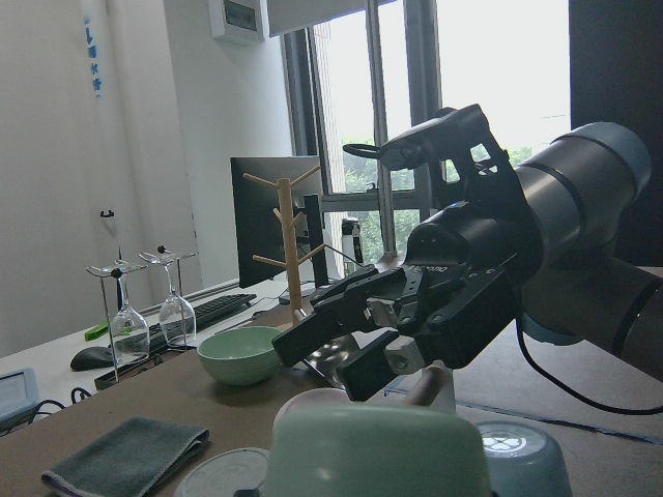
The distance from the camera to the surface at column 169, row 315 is 1.10 metres.
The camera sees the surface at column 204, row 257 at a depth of 2.61 metres.
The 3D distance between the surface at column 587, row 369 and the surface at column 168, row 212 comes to 2.32 metres.
